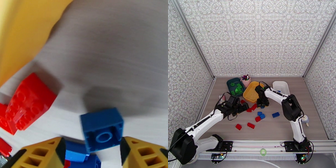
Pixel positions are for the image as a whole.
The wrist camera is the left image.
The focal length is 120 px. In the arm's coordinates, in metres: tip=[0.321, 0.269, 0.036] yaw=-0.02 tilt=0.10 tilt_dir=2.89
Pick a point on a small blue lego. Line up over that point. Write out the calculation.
Small blue lego: pixel (102, 130)
Going straight down, the gripper lands at: (97, 141)
Gap right in the picture ≈ 0.004 m
Gap up in the picture ≈ 0.014 m
Picture right, in the arm's axes = (cos(yaw), sin(yaw)) = (cos(-0.02), sin(-0.02)) = (1.000, -0.020)
Picture up, in the arm's axes = (-sin(yaw), cos(yaw)) = (0.020, 1.000)
Move = gap right × picture right + gap up × picture up = 0.004 × (1.000, -0.020) + 0.014 × (0.020, 1.000) = (0.004, 0.014) m
Goal = tip + move = (0.321, 0.269) + (0.004, 0.014) = (0.325, 0.283) m
Length of the move = √(0.004² + 0.014²) = 0.015 m
Already lined up (within 0.02 m)? 0.015 < 0.02, so yes
